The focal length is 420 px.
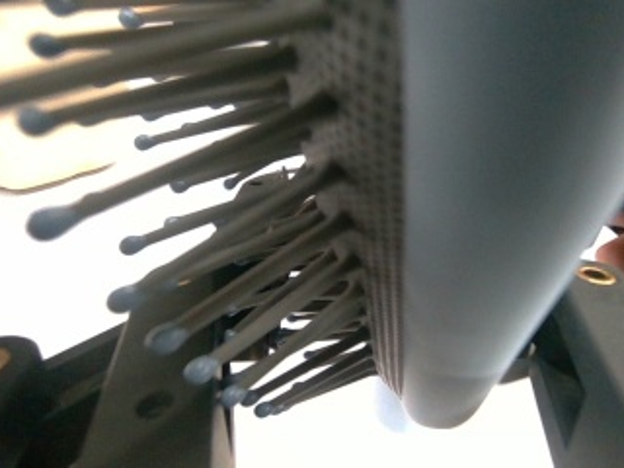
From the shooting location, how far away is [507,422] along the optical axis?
24.6cm

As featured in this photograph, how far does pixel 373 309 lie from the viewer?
7.3cm

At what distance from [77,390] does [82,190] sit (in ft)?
0.707

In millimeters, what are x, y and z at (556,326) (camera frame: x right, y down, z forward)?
(43, 16, 71)

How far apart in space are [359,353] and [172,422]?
0.140ft

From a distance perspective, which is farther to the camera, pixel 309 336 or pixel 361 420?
pixel 361 420

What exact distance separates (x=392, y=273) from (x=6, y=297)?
0.691 ft

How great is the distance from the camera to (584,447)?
6.0 centimetres

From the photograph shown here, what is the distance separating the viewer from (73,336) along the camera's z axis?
0.663 feet

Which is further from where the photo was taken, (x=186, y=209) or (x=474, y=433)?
(x=186, y=209)

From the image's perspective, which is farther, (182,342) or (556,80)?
(182,342)

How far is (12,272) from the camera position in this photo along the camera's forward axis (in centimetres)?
21.2

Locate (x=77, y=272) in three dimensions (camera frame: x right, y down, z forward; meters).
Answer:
(-0.119, 0.019, 0.222)

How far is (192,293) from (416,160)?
51mm

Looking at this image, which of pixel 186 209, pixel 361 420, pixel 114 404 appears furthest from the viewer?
pixel 186 209

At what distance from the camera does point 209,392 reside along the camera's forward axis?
59 mm

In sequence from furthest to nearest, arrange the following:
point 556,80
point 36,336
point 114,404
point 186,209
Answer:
point 186,209 > point 36,336 > point 114,404 > point 556,80

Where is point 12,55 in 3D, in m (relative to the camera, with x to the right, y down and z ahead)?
(-0.123, -0.073, 0.181)

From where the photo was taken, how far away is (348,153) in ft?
0.176

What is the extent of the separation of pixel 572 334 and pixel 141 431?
6.5 centimetres

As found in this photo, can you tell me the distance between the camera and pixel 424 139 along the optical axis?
43 millimetres

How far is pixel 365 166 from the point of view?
5.2cm
